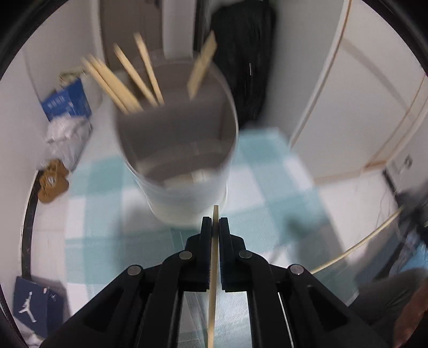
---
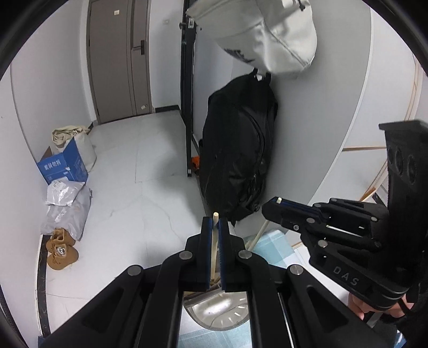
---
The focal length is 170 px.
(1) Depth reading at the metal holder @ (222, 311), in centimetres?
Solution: 25.6 centimeters
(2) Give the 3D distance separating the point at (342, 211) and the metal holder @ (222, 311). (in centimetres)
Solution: 28.6 centimeters
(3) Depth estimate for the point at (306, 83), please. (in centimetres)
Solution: 26.6 centimeters
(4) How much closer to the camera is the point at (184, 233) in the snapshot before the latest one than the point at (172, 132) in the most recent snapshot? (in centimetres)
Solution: 143.1 centimeters
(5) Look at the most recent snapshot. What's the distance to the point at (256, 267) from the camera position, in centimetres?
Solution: 6.8 centimeters
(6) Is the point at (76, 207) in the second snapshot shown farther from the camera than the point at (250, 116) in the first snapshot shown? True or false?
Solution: true
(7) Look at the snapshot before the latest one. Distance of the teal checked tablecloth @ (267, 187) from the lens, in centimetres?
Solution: 28.4 centimeters
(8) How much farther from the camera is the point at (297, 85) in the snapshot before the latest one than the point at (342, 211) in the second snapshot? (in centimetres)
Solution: 14.0 centimeters
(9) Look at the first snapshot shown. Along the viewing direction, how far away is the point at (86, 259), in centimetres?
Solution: 17.8 centimeters
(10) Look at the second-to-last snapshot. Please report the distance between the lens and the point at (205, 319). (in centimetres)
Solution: 16.0 centimeters
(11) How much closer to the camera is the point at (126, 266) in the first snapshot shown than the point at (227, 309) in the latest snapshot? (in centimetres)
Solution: 7.1 centimeters
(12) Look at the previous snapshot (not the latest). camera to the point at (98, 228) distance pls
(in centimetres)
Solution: 21.1 centimeters
